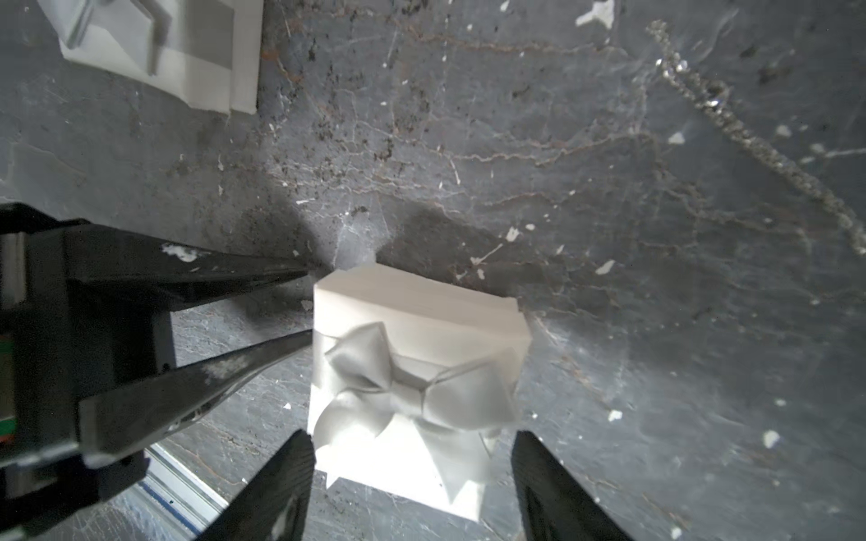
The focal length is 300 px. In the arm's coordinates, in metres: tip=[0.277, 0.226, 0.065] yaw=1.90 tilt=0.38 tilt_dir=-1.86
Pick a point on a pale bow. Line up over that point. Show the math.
Pale bow: pixel (407, 379)
Where the gripper would land: (437, 433)
Gap right in the image: about -0.011 m
Gap up in the image: about 0.015 m
Image right, in the arm's axes = (cos(yaw), sin(yaw)) = (cos(1.90), sin(1.90)) = (-0.323, 0.946)
Image up, in the arm's axes = (-sin(yaw), cos(yaw)) = (-0.946, -0.323)
Move = gap right * image right + gap up * image up = -0.011 * (-0.323, 0.946) + 0.015 * (-0.946, -0.323) = (-0.011, -0.015) m
New position = tip + move = (0.277, 0.226) + (-0.011, -0.015) = (0.266, 0.211) m
Length of the move = sqrt((-0.011)^2 + (-0.015)^2) = 0.019 m
Lined up to begin with (within 0.02 m)? 0.019 < 0.02, so yes
